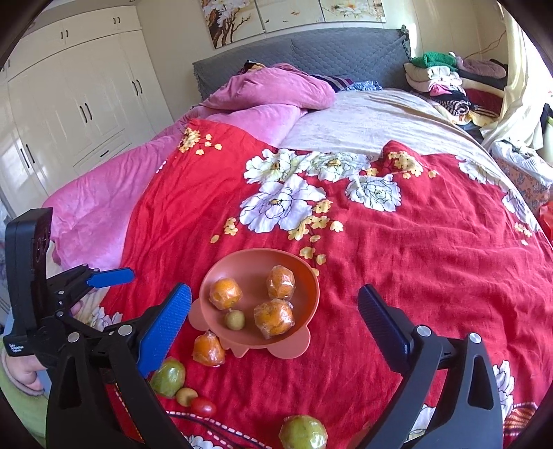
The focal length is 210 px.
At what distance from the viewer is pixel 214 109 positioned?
853 mm

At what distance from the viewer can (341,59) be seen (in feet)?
4.309

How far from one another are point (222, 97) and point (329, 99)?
1.653 feet

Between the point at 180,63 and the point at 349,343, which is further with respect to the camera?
the point at 180,63

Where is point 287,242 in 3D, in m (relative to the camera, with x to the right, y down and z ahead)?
(0.019, 0.021, 0.314)

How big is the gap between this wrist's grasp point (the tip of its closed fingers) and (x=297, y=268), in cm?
13.6

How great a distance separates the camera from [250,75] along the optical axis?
2.450ft

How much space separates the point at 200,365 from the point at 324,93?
106.2cm

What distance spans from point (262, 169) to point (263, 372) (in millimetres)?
434

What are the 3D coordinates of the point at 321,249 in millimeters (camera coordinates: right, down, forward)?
(65, 29, 281)

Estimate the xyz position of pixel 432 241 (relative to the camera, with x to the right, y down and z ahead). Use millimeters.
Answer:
(215, 18, 229)

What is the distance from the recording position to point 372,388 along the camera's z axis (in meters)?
0.140

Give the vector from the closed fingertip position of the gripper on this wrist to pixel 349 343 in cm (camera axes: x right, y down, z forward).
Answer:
(7.7, 8.2, 5.4)

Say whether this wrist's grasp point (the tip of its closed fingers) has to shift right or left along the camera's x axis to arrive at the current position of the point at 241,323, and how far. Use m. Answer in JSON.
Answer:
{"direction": "left", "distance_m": 0.039}

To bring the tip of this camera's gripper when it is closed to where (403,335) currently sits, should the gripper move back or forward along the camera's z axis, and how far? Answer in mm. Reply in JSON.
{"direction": "back", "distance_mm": 66}

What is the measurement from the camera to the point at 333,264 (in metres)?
0.263

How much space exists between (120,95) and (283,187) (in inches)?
100.79

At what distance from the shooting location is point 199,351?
196mm

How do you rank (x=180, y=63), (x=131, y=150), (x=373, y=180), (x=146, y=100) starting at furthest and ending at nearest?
1. (x=146, y=100)
2. (x=180, y=63)
3. (x=131, y=150)
4. (x=373, y=180)

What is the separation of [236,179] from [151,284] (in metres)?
0.296

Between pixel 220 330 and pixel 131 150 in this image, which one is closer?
pixel 220 330

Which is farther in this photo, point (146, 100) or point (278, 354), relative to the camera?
point (146, 100)

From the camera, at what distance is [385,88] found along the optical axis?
52.01 inches

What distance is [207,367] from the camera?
207mm

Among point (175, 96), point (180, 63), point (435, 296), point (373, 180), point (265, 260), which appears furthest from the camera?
point (175, 96)

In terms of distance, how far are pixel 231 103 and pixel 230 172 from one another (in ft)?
1.646

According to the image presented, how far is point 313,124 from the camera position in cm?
75.4
